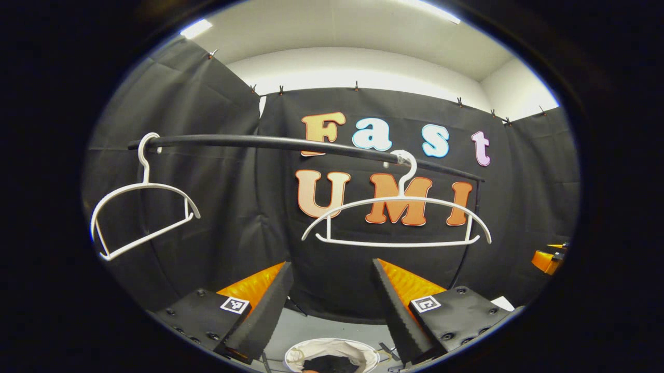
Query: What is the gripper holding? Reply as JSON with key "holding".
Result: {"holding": null}
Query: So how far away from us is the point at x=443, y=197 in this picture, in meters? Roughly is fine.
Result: The estimated depth of the point at x=443, y=197 from the camera is 0.86 meters.
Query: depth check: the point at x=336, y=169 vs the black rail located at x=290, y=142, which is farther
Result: When the point at x=336, y=169 and the black rail located at x=290, y=142 are compared by camera distance, the farther is the point at x=336, y=169.
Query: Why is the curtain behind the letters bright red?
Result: It isn't red; it's black.
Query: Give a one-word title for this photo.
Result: Hangers
